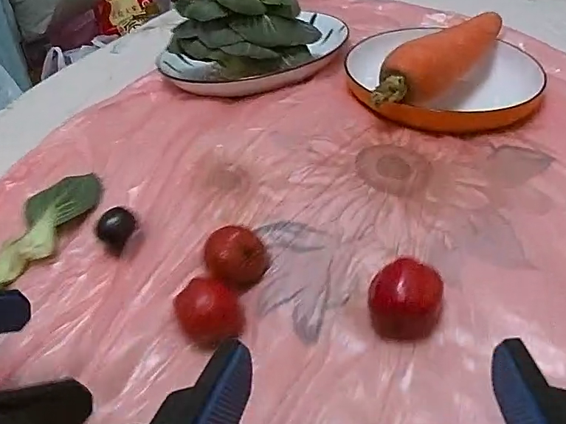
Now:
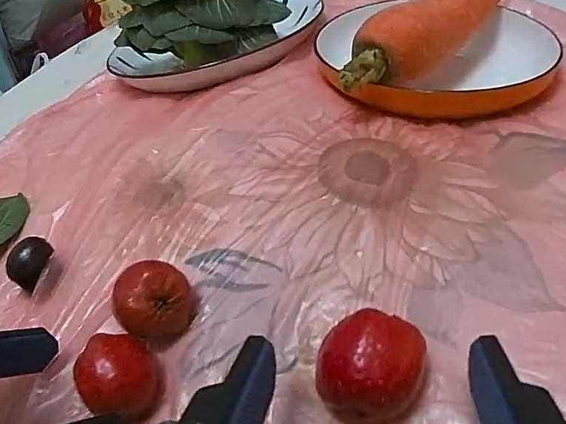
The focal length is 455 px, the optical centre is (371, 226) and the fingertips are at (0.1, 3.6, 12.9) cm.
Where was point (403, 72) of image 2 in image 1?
[419, 94]
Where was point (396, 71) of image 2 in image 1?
[414, 93]
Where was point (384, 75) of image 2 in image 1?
[405, 96]
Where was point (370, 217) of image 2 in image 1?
[397, 202]
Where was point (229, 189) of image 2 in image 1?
[287, 177]
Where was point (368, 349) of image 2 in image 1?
[407, 282]
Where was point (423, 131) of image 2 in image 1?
[434, 141]
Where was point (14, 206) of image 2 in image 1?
[88, 182]
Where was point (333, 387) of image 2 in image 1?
[383, 304]
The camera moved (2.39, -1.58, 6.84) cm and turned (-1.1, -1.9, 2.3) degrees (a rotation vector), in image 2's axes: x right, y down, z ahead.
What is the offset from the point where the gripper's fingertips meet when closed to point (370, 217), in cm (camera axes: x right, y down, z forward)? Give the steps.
Same point in image 1: (397, 202)
Lens distortion: small
With the camera's turn undone = (397, 202) rotated by (1.1, 1.9, -2.3) degrees = (411, 192)
Shift in x = 411 − 370 = 41 px
Pixels from centre = 411 − 371 = 40 px
Depth = (focal length × move right − pixels from centre × move ahead) ÷ shift = (455 × 2.39 − 40 × 6.84) ÷ 41 = (1087.45 − 273.6) ÷ 41 = 813.85 ÷ 41 = 19.9 cm
Right of the camera = (x − centre x) × depth ÷ focal length = (370 − 371) × 19.9 ÷ 455 = 0.0 cm
Down from the camera = (y − centre y) × depth ÷ focal length = (217 − 226) × 19.9 ÷ 455 = -0.4 cm
Offset = (right, down, depth) − fingertips = (0.0, -0.4, 19.9) − (0.1, 3.6, 12.9) = (-0.1, -4.0, 7.0) cm
Between the fingers? no
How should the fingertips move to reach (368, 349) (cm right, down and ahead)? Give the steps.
Same point in image 1: (407, 282)
Lens distortion: small
With the camera's turn undone = (407, 282) rotated by (1.1, 1.9, -2.3) degrees = (424, 272)
Shift in y = 272 − 349 = -77 px
Pixels from centre = 272 − 226 = 46 px
Depth = (focal length × move down − pixels from centre × move ahead) ÷ shift = (455 × (-1.58) − 46 × 6.84) ÷ (-77) = (-718.9 − 314.64) ÷ (-77) = -1033.54 ÷ (-77) = 13.4 cm
Right of the camera = (x − centre x) × depth ÷ focal length = (368 − 371) × 13.4 ÷ 455 = -0.1 cm
Down from the camera = (y − centre y) × depth ÷ focal length = (349 − 226) × 13.4 ÷ 455 = 3.6 cm
Offset = (right, down, depth) − fingertips = (-0.1, 3.6, 13.4) − (0.1, 3.6, 12.9) = (-0.2, 0.0, 0.5) cm
Between the fingers? yes
